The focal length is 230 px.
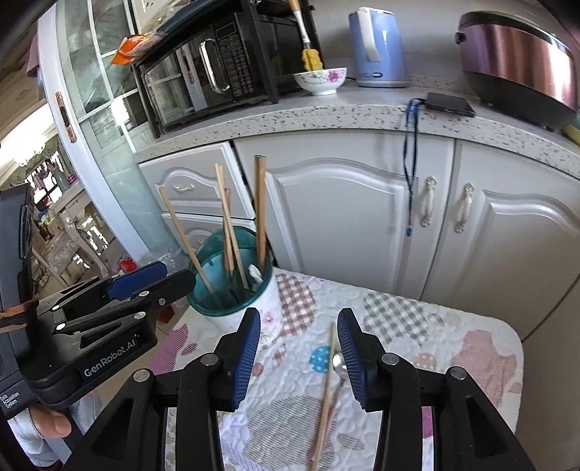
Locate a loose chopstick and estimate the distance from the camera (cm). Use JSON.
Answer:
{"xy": [325, 396], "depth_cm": 24.3}

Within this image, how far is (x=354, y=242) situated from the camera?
1.744 ft

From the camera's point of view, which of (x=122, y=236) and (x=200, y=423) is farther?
(x=122, y=236)

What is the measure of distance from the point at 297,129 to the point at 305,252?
0.35 m

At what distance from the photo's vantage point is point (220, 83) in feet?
1.57

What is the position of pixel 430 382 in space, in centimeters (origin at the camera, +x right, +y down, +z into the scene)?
(5.1, 5.2, 6.1)

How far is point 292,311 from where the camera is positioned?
0.36 meters

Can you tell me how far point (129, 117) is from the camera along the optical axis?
660 millimetres

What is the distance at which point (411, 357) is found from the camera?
25.4 cm

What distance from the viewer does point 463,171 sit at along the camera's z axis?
0.30 m

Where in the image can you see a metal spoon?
(338, 364)

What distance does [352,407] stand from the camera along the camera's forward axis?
0.740ft

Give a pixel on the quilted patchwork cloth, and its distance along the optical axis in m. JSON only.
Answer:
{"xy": [426, 328], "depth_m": 0.277}

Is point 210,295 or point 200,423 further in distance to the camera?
point 210,295

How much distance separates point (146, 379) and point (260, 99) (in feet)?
1.97

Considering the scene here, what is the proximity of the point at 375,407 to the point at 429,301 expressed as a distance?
0.60 metres

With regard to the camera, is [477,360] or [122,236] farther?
[122,236]

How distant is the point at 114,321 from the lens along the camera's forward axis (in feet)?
0.29

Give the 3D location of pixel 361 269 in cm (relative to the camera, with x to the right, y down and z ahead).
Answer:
(18.4, 8.6, 57.9)
